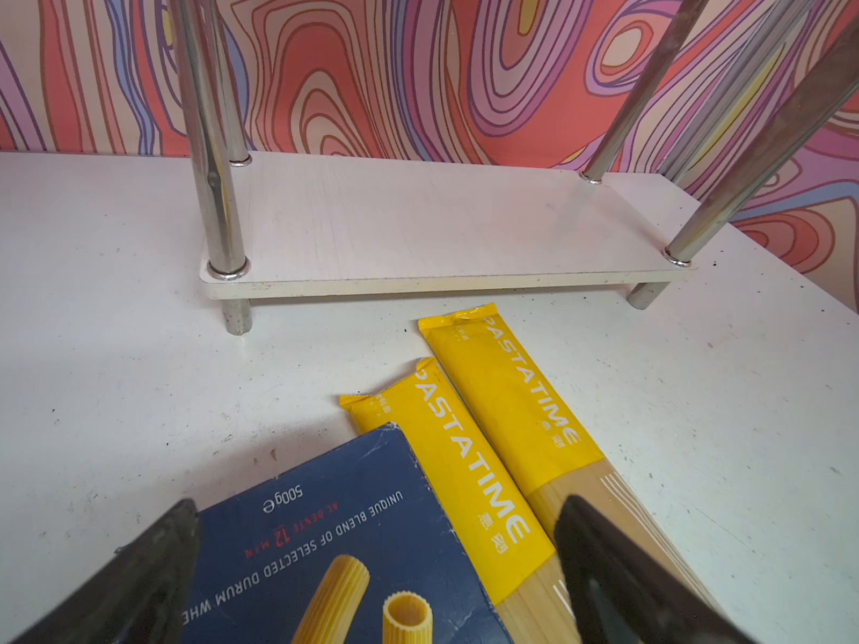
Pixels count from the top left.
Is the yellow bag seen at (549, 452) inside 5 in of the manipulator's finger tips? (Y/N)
N
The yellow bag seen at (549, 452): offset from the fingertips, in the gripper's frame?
5.0 in to the right, 4.3 in down, 5.0 in forward
